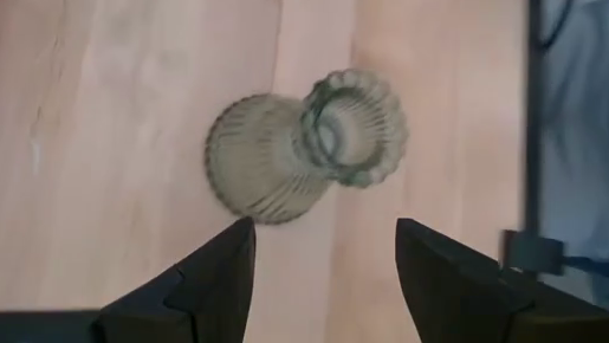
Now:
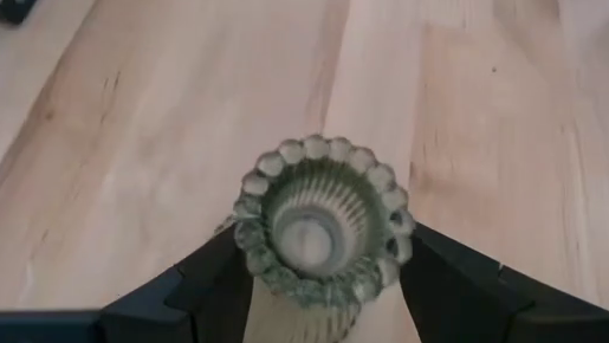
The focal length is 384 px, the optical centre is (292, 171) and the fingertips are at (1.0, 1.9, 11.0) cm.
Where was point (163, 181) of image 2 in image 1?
[143, 62]
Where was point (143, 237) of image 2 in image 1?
[135, 113]
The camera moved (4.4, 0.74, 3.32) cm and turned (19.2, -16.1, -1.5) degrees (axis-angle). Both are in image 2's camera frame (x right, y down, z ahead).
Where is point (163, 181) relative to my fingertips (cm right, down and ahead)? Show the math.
Match in image 1: (143, 62)
Lens distortion: small
Without the rotation = (143, 62) rotated by (-19.2, 16.1, 1.5) degrees = (263, 195)
Parallax in x = 263 - 163 = 100 px
Pixels from centre = 263 - 292 = -29 px
Depth = (focal length * move right - pixels from centre * move ahead) / parallax = (384 * 4.4 - (-29) * 3.32) / 100 = (1689.6 - (-96.28)) / 100 = 1785.88 / 100 = 17.9 cm
Right of the camera = (x - centre x) * depth / focal length = (163 - 292) * 17.9 / 384 = -6.0 cm
Down from the camera = (y - centre y) * depth / focal length = (181 - 171) * 17.9 / 384 = 0.5 cm
Offset = (right, down, depth) - fingertips = (-6.0, 0.5, 17.9) - (1.0, 1.9, 11.0) = (-7.0, -1.4, 6.9) cm
Between the fingers? no
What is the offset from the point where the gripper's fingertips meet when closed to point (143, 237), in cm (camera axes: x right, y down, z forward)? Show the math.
Match in image 1: (135, 113)
Lens distortion: small
Without the rotation = (135, 113) rotated by (-19.2, 16.1, 1.5) degrees = (251, 241)
Parallax in x = 251 - 143 = 108 px
Pixels from centre = 251 - 292 = -41 px
Depth = (focal length * move right - pixels from centre * move ahead) / parallax = (384 * 4.4 - (-41) * 3.32) / 108 = (1689.6 - (-136.12)) / 108 = 1825.72 / 108 = 16.9 cm
Right of the camera = (x - centre x) * depth / focal length = (143 - 292) * 16.9 / 384 = -6.6 cm
Down from the camera = (y - centre y) * depth / focal length = (237 - 171) * 16.9 / 384 = 2.9 cm
Offset = (right, down, depth) - fingertips = (-6.6, 2.9, 16.9) - (1.0, 1.9, 11.0) = (-7.6, 1.0, 5.9) cm
Between the fingers? no
